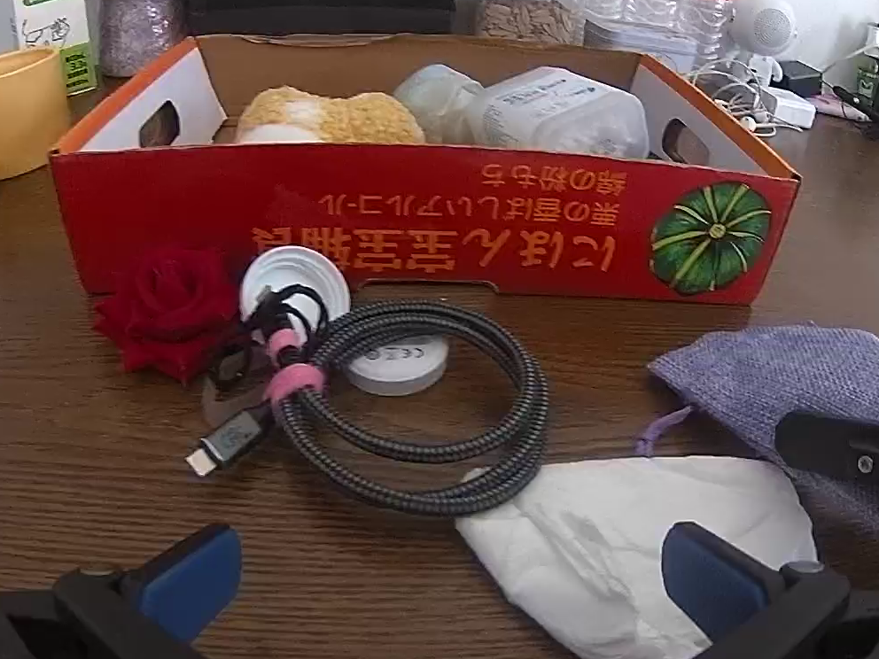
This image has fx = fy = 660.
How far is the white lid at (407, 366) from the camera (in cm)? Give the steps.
Actual span ~ 3.5 cm
Edges: (352, 381), (448, 355)
Apparent span = sqrt((448 - 352)**2 + (381 - 355)**2) = 99 px
Distance = focal length * actual span / apparent span = 660 * 3.5 / 99 = 23.3 cm
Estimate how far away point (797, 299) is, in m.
0.316
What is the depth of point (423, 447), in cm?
18.9
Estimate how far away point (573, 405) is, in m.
0.239
